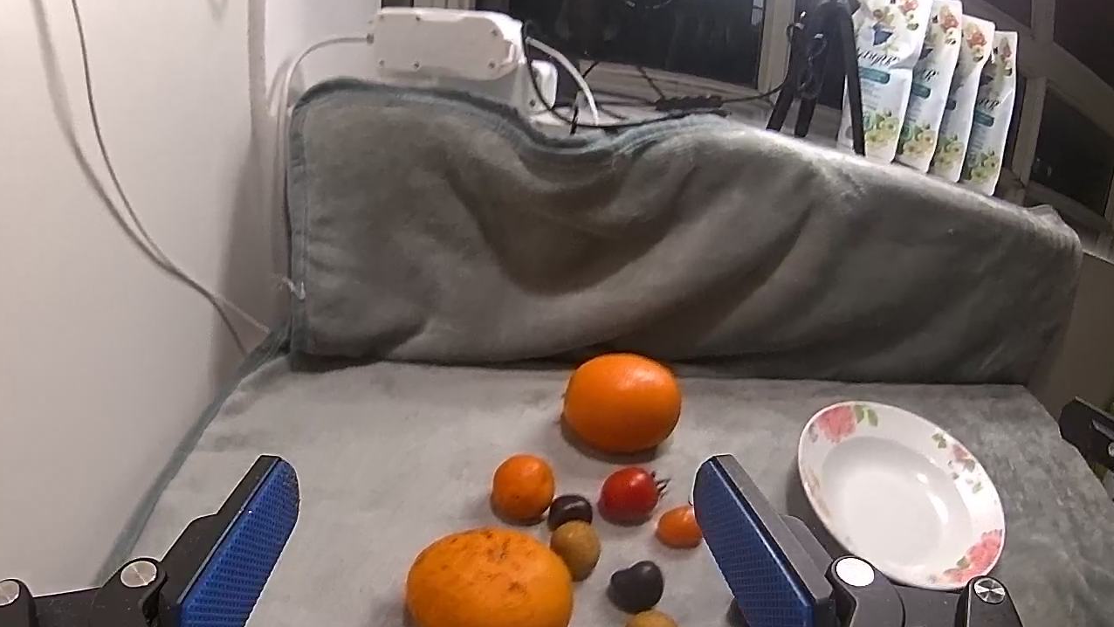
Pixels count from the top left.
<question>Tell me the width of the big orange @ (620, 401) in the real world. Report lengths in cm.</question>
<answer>7.6 centimeters</answer>
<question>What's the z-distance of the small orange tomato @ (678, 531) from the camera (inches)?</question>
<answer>10.7 inches</answer>
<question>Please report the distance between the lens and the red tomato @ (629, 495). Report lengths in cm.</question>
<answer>28.7 centimeters</answer>
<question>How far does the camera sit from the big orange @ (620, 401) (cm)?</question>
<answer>32.1 centimeters</answer>
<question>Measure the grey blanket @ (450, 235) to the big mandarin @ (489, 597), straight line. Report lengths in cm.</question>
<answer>26.9 centimeters</answer>
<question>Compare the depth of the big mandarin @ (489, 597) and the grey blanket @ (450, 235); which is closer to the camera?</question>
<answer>The big mandarin</answer>
